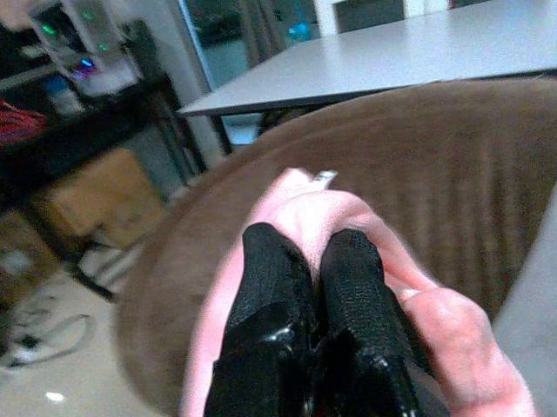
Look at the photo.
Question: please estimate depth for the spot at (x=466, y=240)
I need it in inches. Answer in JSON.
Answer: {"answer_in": 18.3}

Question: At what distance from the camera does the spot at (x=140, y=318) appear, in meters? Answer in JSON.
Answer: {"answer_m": 0.493}

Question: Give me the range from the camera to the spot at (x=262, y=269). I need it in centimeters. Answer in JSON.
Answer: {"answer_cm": 7.1}

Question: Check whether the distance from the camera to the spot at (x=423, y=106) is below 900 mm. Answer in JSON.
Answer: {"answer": true}

